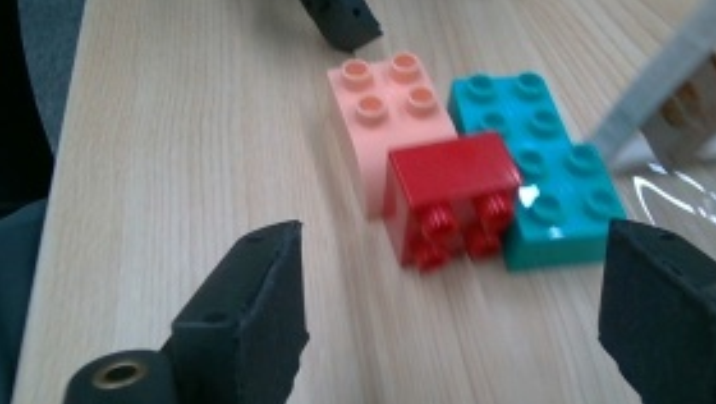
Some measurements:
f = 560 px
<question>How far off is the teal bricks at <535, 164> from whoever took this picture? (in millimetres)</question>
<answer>Approximately 157 millimetres.</answer>
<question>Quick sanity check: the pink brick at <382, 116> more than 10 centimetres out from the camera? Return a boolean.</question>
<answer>true</answer>
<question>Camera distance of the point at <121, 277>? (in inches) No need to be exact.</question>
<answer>I'd say 6 inches.</answer>
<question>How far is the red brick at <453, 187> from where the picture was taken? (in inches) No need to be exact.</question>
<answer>Around 5 inches.</answer>
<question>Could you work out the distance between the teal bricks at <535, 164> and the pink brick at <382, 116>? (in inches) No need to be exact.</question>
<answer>roughly 2 inches</answer>
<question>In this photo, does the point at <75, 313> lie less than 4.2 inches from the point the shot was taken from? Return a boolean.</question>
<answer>false</answer>
